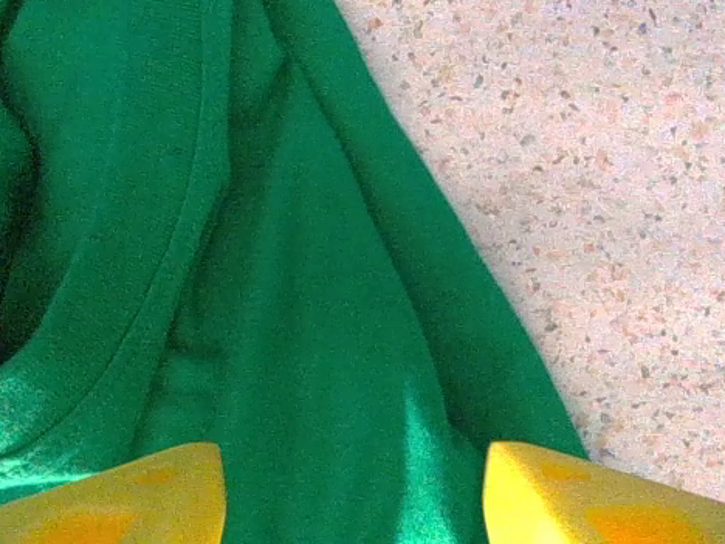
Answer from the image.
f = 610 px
Distance, the point at (166, 436) to the point at (679, 301)? In millimetres, please. Answer: 131 millimetres
What is the depth value of the point at (454, 330)? In millimetres, please. Answer: 155 millimetres
Out of the point at (166, 436) and the point at (412, 151), which is closer in? Answer: the point at (166, 436)
Of the two, the point at (679, 301) and the point at (216, 473), which one is farther back? Answer: the point at (679, 301)
